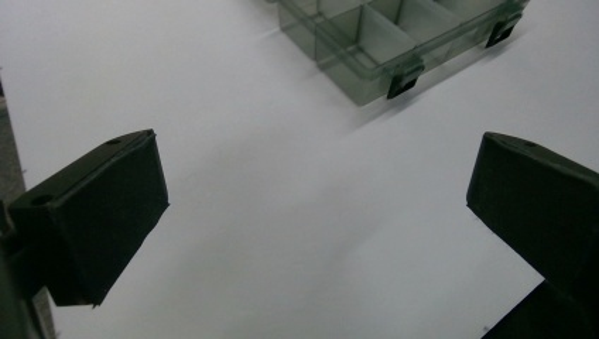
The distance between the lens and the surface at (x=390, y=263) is 7.3 in.
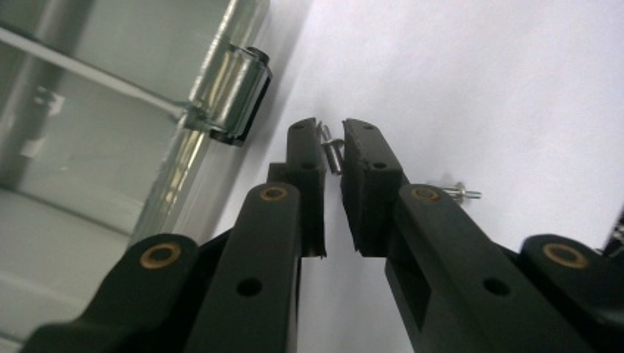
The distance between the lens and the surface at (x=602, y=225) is 5.4 in.
